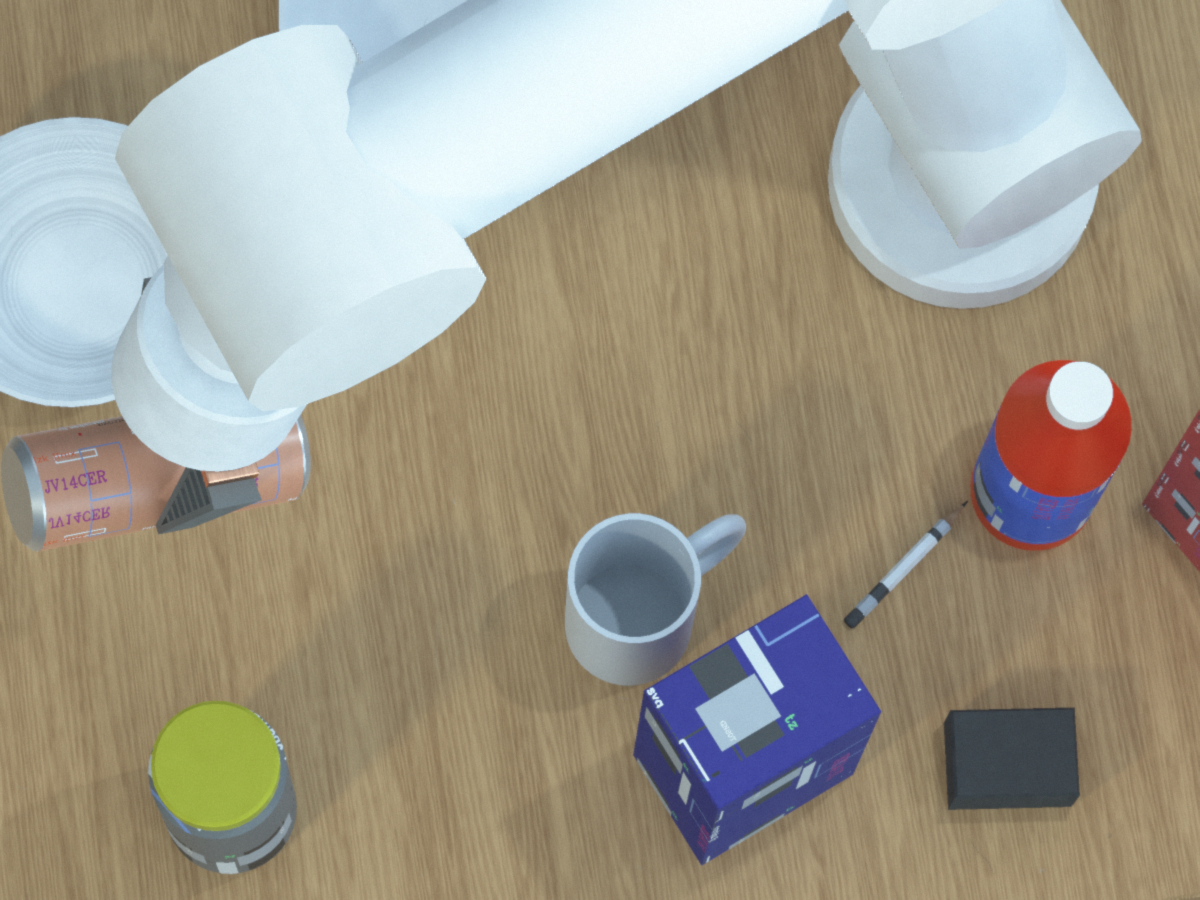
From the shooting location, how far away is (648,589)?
213.2 centimetres

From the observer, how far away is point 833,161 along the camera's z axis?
2.165 metres

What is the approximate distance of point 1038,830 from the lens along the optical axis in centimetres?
210.8

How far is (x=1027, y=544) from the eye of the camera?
213.5cm

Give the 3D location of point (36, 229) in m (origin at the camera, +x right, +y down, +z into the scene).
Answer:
(-0.295, -0.116, 2.174)

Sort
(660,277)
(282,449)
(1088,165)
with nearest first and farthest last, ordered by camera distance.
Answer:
(282,449)
(1088,165)
(660,277)

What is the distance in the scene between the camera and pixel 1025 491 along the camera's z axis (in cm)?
204.7

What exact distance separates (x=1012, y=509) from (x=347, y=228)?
1.896 feet

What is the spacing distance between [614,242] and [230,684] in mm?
309

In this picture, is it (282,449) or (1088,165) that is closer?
(282,449)

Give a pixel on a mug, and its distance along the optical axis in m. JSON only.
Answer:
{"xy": [639, 593], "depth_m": 2.131}

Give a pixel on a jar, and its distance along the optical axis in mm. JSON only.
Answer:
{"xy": [223, 787], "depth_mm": 1973}

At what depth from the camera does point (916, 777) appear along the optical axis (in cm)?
211.4

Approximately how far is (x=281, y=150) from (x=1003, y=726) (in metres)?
0.627

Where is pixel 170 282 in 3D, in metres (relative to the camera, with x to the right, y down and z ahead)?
(-0.176, -0.069, 1.702)

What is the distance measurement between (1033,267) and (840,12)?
514mm

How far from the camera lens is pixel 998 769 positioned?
2.080m

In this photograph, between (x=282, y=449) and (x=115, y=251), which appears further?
(x=115, y=251)

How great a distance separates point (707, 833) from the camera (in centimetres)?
201.7
